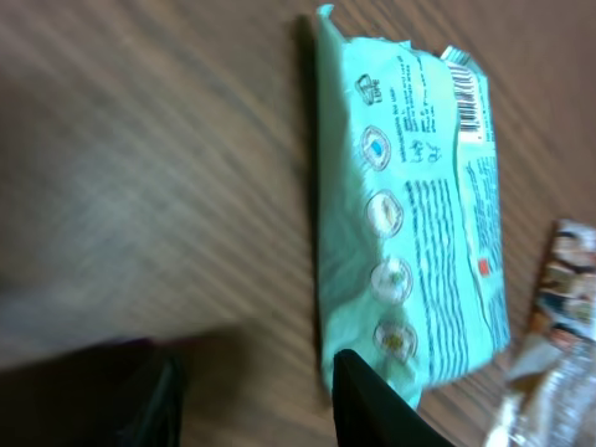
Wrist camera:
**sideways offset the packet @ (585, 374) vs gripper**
0.157 meters right

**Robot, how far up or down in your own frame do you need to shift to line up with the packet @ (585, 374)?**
0.080 meters down

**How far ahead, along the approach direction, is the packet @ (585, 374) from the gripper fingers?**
roughly 0.078 meters

